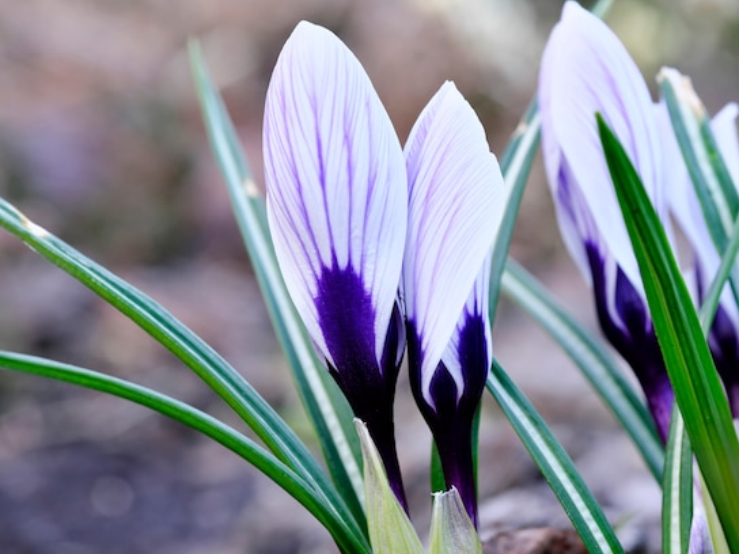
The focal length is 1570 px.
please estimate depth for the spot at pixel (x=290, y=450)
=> 19.3 cm.
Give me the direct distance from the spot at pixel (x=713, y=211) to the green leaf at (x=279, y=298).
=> 6.3 cm.
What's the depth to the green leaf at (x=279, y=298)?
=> 22.9 cm.
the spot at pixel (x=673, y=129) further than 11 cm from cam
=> Yes.
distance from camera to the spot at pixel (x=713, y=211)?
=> 21.4 cm.
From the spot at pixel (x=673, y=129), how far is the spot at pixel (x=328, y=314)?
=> 6.6 cm.
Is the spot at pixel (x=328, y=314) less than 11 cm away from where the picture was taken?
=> No.
